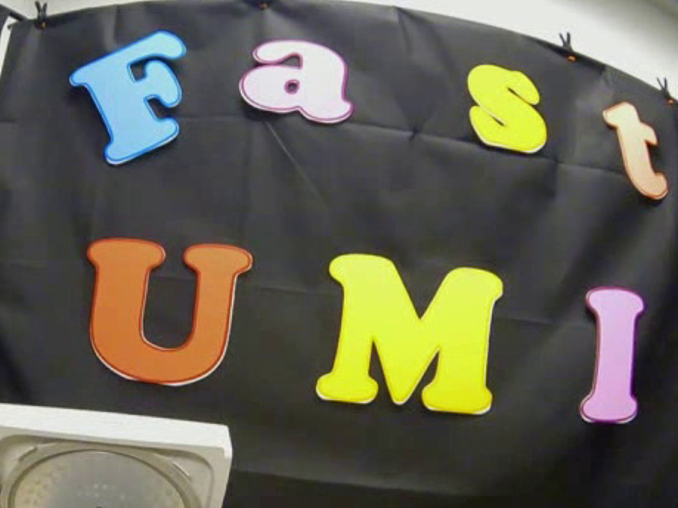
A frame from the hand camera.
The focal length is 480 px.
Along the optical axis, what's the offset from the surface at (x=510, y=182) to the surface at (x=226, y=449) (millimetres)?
-574 millimeters
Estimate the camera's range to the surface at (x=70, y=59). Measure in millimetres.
898 millimeters
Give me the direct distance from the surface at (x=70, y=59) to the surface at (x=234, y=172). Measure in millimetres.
516 millimeters
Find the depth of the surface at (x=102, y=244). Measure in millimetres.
836 millimeters
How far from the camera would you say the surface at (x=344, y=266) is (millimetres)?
880 millimeters
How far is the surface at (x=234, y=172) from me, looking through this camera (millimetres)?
896 millimeters
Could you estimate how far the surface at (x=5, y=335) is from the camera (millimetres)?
736 millimeters
